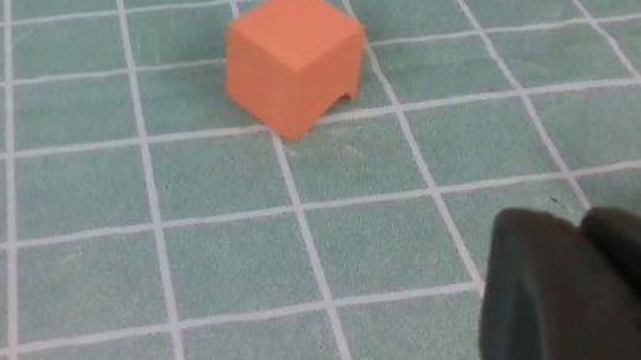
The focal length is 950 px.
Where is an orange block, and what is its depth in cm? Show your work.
Location: (292, 59)
Edge pixels: (251, 113), (332, 5)
Apparent span = √((332 − 251)² + (113 − 5)²) = 135 px
Physical span ≈ 5.0 cm
Distance = focal length × physical span ÷ apparent span = 950 × 5.0 ÷ 135 = 35.2 cm
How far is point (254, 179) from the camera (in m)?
0.336
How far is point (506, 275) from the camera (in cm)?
10.6
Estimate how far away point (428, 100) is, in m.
0.366
